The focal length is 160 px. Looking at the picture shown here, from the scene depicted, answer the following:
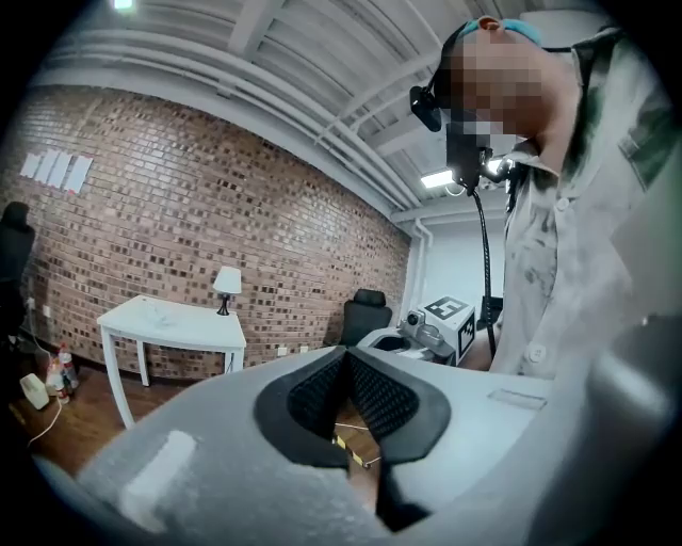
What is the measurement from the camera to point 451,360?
177 mm

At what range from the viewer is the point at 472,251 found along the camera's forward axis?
2026mm

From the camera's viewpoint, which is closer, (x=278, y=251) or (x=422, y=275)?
(x=278, y=251)

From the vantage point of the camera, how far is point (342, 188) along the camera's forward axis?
1866 mm

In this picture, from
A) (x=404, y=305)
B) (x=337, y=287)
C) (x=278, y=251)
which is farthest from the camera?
(x=404, y=305)

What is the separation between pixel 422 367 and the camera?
0.254ft

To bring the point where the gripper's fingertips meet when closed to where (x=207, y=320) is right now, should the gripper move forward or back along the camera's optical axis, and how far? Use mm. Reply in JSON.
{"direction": "forward", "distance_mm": 728}

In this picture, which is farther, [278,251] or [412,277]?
[412,277]

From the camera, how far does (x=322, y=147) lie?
1612mm

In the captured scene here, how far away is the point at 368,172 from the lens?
184.8cm

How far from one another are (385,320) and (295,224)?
133.1 centimetres

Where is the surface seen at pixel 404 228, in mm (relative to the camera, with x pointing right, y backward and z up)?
(1138, -2772, 739)

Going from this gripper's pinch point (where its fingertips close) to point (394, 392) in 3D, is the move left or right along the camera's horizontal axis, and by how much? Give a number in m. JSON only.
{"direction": "right", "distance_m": 0.018}

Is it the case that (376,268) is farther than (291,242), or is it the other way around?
(376,268)

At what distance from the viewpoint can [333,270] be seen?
6.010 ft

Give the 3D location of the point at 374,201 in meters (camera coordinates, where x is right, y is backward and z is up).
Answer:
(0.483, -2.244, 1.009)

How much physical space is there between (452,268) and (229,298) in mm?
2837

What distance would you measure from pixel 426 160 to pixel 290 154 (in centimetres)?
169.1

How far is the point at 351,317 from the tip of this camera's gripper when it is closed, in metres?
1.600

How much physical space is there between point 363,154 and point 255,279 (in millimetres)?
1709

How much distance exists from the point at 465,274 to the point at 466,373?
2.668 metres

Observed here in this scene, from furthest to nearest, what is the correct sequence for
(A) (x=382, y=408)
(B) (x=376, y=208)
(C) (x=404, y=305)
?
(C) (x=404, y=305)
(B) (x=376, y=208)
(A) (x=382, y=408)

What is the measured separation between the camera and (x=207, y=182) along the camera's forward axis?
3.186ft

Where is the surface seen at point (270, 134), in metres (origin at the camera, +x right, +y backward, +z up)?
(-0.703, -1.225, 1.319)

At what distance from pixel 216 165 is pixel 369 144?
5.186 feet

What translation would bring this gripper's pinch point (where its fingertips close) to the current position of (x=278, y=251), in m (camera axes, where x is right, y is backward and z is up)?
(-0.591, -1.311, 0.221)

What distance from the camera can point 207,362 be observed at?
1.010 metres
